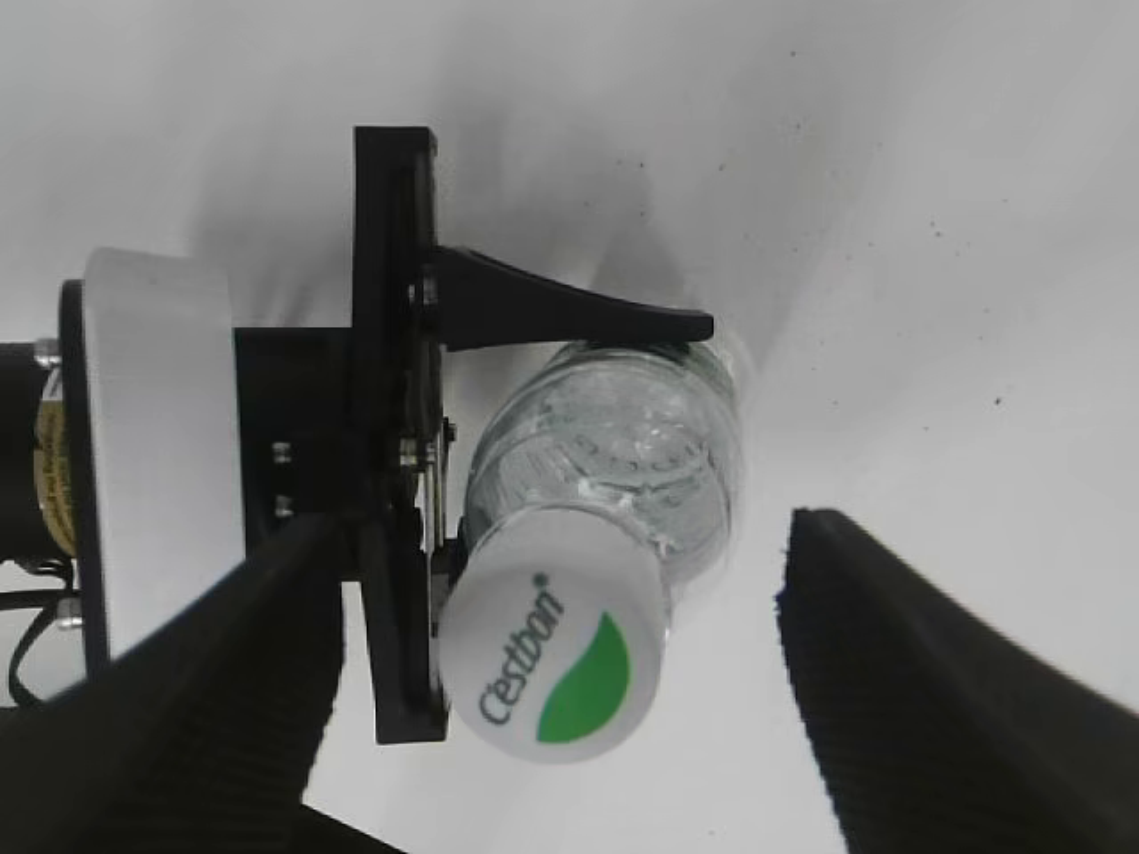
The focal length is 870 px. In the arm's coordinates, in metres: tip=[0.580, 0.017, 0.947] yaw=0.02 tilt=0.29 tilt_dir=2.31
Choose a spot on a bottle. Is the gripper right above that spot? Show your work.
Bottle: pixel (614, 443)
Going straight down, the gripper lands at: (565, 577)
Offset right in the picture ≈ 0.000 m
Offset up in the picture ≈ 0.005 m
Picture right, in the arm's axes = (cos(yaw), sin(yaw)) = (cos(0.02), sin(0.02)) = (1.000, 0.020)
Picture up, in the arm's axes = (-sin(yaw), cos(yaw)) = (-0.020, 1.000)
Move = offset right * picture right + offset up * picture up = 0.000 * (1.000, 0.020) + 0.005 * (-0.020, 1.000) = (0.000, 0.005) m
Goal = tip + move = (0.580, 0.017) + (0.000, 0.005) = (0.580, 0.022) m
Distance to move = sqrt(0.000^2 + 0.005^2) = 0.005 m
Lined up (within 0.02 m)? 0.005 < 0.02, so yes
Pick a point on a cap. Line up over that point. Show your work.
Cap: pixel (556, 660)
Going straight down, the gripper lands at: (565, 577)
Offset right in the picture ≈ 0.000 m
Offset up in the picture ≈ -0.009 m
Picture right, in the arm's axes = (cos(yaw), sin(yaw)) = (cos(0.02), sin(0.02)) = (1.000, 0.020)
Picture up, in the arm's axes = (-sin(yaw), cos(yaw)) = (-0.020, 1.000)
Move = offset right * picture right + offset up * picture up = 0.000 * (1.000, 0.020) + (-0.009) * (-0.020, 1.000) = (0.000, -0.009) m
Goal = tip + move = (0.580, 0.017) + (0.000, -0.009) = (0.580, 0.008) m
Distance to move = sqrt(0.000^2 + (-0.009)^2) = 0.009 m
Lined up to begin with (within 0.02 m)? 0.009 < 0.02, so yes
